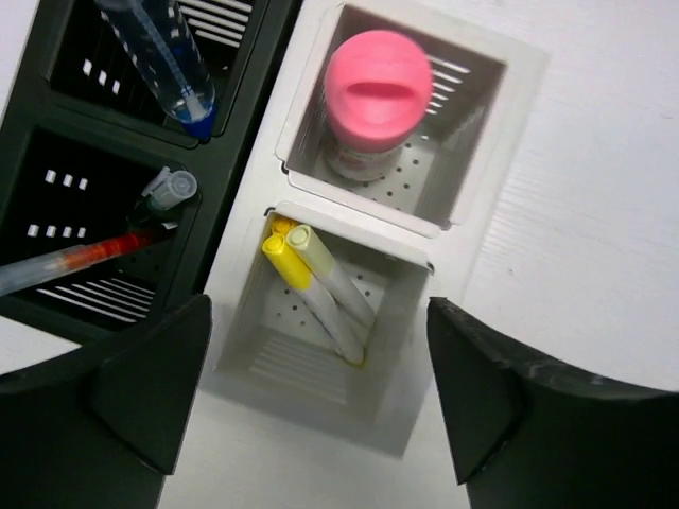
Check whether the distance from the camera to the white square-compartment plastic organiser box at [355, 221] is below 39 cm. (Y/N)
Y
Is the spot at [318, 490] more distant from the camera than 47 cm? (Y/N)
N
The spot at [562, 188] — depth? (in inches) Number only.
11.9
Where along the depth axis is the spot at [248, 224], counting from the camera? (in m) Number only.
0.179
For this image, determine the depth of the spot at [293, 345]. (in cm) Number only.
26.4
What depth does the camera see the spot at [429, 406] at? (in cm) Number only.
31.0
